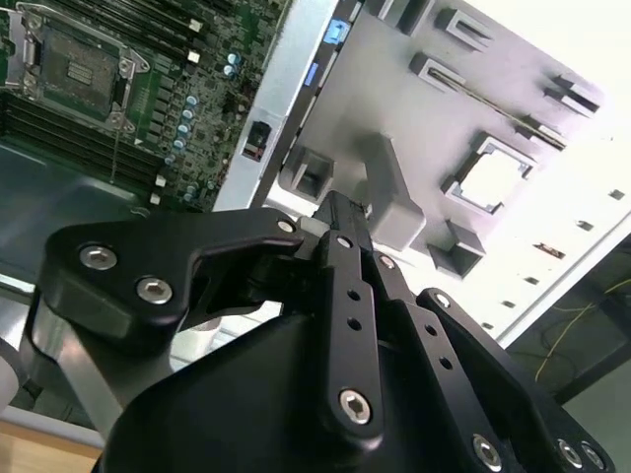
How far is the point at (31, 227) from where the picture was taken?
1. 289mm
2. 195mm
1
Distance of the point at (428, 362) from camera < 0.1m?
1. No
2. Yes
2
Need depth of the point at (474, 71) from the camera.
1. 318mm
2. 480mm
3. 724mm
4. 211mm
1
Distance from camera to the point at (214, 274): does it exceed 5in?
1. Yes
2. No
2
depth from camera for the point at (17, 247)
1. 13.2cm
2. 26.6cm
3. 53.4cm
2
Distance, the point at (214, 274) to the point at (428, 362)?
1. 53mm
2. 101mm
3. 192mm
1
